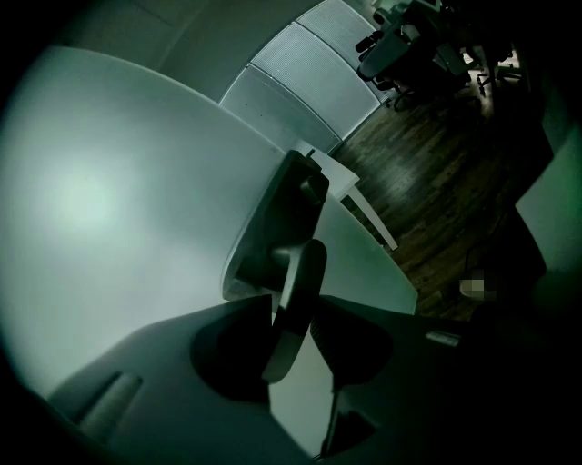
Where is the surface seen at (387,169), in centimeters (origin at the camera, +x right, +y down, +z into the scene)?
(106.7, -66.6, 126.2)

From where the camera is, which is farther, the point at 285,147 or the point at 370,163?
the point at 285,147

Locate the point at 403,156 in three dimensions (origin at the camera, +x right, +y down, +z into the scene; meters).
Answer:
(1.206, -0.787, 1.130)

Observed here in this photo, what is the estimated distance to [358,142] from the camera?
1942 millimetres

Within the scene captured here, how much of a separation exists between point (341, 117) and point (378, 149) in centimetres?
118.1

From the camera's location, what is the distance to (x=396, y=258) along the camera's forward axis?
87.1cm

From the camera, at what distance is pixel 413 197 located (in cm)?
92.0

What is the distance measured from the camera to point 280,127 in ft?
7.00

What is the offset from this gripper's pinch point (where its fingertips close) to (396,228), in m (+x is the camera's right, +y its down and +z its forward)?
(0.851, -0.062, 0.856)

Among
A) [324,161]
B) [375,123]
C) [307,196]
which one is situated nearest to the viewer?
[307,196]

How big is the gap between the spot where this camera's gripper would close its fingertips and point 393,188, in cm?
148.6

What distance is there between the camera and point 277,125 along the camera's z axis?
2.11 m

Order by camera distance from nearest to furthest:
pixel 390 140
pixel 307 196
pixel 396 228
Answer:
pixel 307 196, pixel 396 228, pixel 390 140

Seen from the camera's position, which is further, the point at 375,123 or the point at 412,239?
the point at 375,123

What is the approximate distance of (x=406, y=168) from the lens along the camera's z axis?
3.460 feet

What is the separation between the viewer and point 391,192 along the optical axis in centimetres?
112.4

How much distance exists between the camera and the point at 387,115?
156.2cm

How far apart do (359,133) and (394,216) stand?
194.4cm

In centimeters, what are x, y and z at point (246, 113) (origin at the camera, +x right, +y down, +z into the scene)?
(-77.6, -202.6, 191.5)

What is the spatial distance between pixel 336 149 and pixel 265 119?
57.21 inches

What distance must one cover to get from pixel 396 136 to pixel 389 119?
0.59m

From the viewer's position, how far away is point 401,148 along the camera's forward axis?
117.9cm

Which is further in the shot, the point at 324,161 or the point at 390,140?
the point at 390,140

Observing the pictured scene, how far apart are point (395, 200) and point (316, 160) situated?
81.6 cm

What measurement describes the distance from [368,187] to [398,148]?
2.050 ft
